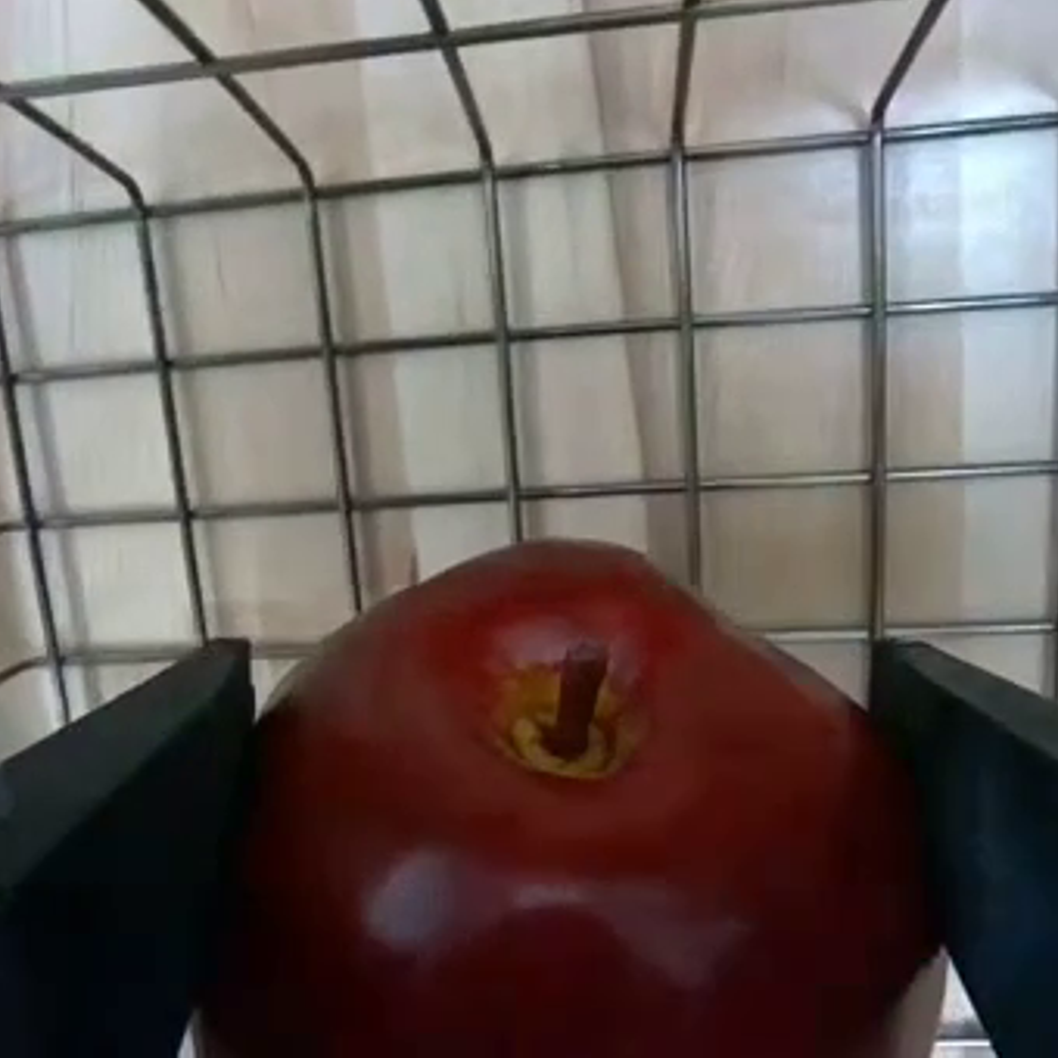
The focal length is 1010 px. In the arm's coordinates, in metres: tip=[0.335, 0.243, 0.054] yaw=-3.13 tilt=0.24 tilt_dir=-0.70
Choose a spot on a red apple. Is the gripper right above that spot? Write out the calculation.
Red apple: pixel (577, 844)
Going straight down, the gripper lands at: (568, 682)
Offset right in the picture: about 0.004 m
Offset up in the picture: about -0.002 m
Picture right, in the arm's axes = (cos(yaw), sin(yaw)) = (cos(-3.13), sin(-3.13)) = (-1.000, -0.012)
Picture up, in the arm's axes = (-sin(yaw), cos(yaw)) = (0.012, -1.000)
Move = offset right * picture right + offset up * picture up = 0.004 * (-1.000, -0.012) + (-0.002) * (0.012, -1.000) = (-0.004, 0.002) m
Target = tip + move = (0.335, 0.243) + (-0.004, 0.002) = (0.331, 0.245) m
Distance to move = sqrt((-0.004)^2 + 0.002^2) = 0.004 m
Lined up (within 0.02 m)? 0.004 < 0.02, so yes
